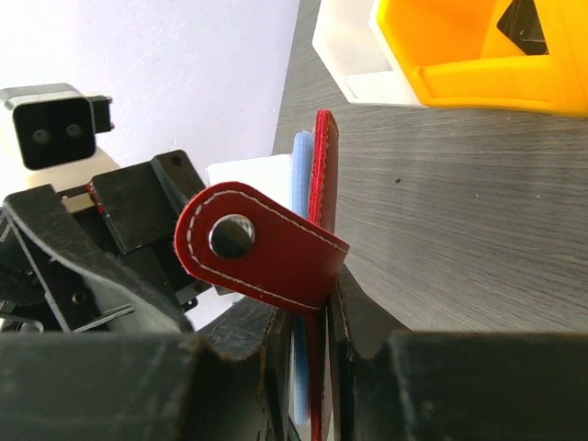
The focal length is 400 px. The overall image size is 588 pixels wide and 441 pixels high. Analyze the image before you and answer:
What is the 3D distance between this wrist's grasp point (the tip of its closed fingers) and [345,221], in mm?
269

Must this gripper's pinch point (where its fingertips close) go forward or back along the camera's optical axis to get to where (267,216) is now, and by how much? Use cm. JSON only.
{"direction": "back", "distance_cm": 6.5}

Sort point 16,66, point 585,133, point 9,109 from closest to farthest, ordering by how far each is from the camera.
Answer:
1. point 585,133
2. point 9,109
3. point 16,66

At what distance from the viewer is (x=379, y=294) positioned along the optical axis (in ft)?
1.104

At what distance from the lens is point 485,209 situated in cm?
23.9

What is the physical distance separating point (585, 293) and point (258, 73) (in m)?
0.690

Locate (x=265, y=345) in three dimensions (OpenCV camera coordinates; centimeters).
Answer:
(-0.5, 2.2, 6.9)

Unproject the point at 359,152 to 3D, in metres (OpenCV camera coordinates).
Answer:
(0.069, -0.070, 0.408)

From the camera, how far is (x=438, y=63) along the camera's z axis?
0.246 metres

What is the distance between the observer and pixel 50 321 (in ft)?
1.021

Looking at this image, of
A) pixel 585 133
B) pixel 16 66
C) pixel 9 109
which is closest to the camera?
pixel 585 133

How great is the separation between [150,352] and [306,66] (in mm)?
623

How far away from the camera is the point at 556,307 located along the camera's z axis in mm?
187

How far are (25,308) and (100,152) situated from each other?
0.135 m

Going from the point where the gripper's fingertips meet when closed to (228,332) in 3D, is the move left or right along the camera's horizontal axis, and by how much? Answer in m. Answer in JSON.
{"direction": "left", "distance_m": 0.020}

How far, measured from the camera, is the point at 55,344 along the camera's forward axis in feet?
0.115

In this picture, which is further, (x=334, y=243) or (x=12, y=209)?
(x=12, y=209)

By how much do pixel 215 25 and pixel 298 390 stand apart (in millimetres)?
743

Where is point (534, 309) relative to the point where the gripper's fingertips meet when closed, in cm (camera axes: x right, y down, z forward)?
(11.9, 2.9, 4.9)

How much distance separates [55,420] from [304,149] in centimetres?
9.9

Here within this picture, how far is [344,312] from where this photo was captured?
9.0 centimetres

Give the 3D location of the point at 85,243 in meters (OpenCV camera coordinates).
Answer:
(-0.105, 0.012, 0.207)

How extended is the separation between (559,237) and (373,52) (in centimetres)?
23.5

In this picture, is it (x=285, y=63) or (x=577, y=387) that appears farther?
(x=285, y=63)

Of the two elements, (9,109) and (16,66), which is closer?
(9,109)

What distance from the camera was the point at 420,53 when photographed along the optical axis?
241mm

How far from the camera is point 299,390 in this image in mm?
107
